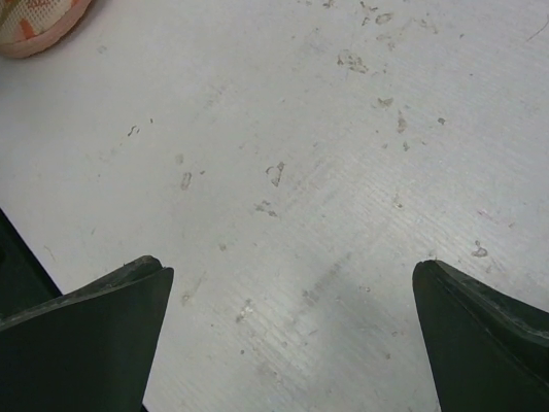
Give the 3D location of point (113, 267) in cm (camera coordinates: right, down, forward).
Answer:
(-10.0, 3.9, 28.5)

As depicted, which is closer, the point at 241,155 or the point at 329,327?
the point at 329,327

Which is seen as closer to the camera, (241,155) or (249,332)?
(249,332)

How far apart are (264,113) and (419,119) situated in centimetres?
9.3

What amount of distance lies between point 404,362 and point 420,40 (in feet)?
0.570

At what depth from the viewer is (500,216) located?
0.679 feet

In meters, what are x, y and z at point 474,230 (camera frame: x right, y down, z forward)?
(0.097, 0.012, 0.210)

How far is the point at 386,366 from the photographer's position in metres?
0.208

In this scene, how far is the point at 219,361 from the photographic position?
0.240m

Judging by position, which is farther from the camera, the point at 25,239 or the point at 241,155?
the point at 25,239

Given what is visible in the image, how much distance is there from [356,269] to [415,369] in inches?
2.16

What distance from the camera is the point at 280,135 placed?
0.266 meters

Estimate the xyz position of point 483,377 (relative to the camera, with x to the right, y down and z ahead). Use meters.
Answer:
(0.046, 0.037, 0.094)

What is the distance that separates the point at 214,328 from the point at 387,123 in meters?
0.147

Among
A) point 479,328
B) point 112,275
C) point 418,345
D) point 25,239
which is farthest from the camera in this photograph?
point 25,239

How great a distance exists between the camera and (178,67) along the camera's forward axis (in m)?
0.312

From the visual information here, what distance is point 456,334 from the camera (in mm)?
110

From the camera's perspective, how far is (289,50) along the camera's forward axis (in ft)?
0.921

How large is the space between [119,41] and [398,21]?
20.6 cm

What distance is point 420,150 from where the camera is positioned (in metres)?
0.231

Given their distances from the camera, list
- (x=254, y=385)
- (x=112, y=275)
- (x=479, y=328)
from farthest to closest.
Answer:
(x=254, y=385), (x=112, y=275), (x=479, y=328)

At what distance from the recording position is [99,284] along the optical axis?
118 millimetres

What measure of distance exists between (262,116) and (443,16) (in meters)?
0.118
